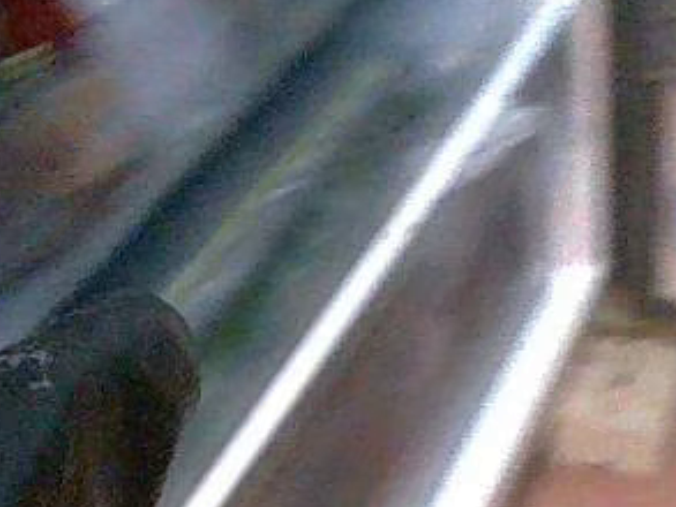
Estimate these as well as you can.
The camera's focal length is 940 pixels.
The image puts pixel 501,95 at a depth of 53.1 centimeters.
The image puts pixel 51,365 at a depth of 7.8 centimeters.
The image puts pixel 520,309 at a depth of 72.1 centimeters.
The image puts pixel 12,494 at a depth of 6.3 centimeters.
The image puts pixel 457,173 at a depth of 50.1 centimeters.
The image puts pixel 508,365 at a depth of 72.2 centimeters.
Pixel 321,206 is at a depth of 49.4 centimeters.
